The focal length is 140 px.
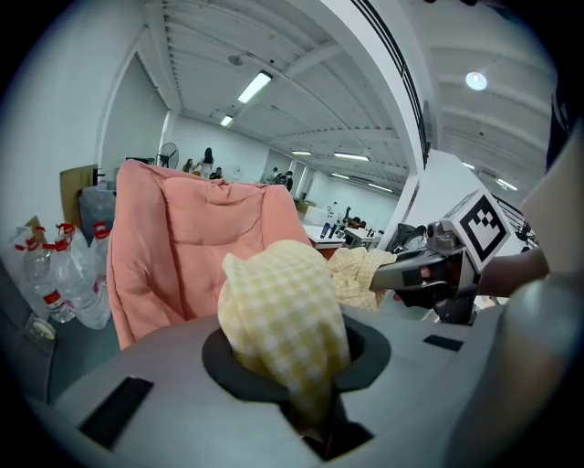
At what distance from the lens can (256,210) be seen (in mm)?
554

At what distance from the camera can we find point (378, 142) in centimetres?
267.3

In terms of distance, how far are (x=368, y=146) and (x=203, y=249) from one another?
436.4 centimetres

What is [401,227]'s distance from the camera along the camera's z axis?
2.364 meters

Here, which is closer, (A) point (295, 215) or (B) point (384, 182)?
(A) point (295, 215)

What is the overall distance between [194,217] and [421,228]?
10.231 ft

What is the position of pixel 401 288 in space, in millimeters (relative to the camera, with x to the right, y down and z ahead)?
(131, 67, 132)

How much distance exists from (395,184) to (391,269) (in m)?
6.113

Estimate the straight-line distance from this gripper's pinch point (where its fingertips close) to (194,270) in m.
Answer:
0.407

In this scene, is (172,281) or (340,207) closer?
(172,281)

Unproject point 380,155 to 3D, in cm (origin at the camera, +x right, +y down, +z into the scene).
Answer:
(259.8, -226.2, 336.3)

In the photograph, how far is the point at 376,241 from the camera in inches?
130.13

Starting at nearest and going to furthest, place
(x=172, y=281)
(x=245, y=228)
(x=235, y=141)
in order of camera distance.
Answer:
(x=172, y=281), (x=245, y=228), (x=235, y=141)

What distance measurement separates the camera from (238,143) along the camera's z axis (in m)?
4.526

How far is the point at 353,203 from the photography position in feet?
17.131

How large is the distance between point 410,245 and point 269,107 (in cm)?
435.9

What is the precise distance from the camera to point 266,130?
429.6 cm

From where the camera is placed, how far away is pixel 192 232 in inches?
14.62

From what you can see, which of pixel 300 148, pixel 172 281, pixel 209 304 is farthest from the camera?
pixel 300 148

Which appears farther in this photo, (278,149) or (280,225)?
(278,149)

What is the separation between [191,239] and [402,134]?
2.977 metres

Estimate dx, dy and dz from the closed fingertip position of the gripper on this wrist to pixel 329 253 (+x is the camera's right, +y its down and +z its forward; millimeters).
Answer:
(503, 232, 1701)

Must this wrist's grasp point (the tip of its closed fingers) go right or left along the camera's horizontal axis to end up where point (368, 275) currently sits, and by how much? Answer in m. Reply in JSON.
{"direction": "right", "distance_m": 0.093}

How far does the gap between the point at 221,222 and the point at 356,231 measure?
8.996ft

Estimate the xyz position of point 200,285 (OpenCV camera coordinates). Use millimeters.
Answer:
(-288, 167, 372)

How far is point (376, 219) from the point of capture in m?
4.909

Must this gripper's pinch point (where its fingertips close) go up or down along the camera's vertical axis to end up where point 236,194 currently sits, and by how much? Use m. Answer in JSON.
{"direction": "up", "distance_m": 0.190}
